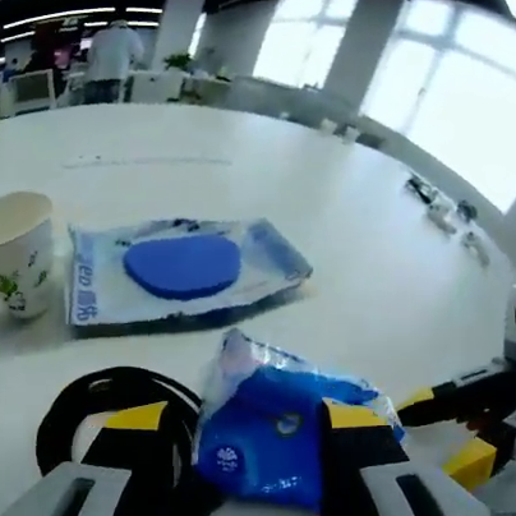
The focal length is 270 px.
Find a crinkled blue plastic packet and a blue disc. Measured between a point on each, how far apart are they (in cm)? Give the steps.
Crinkled blue plastic packet: pixel (258, 423), depth ≈ 13.0 cm
Blue disc: pixel (193, 266), depth ≈ 23.6 cm
Difference in the image plane ≈ 10.3 cm
Depth difference = 23.6 - 13.0 = 10.6 cm
Total distance = √(difference in the image plane² + depth difference²) = √(10.3² + 10.6²) = 14.8 cm
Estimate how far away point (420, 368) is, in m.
0.233
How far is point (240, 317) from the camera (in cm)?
22.6
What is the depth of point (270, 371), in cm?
12.6
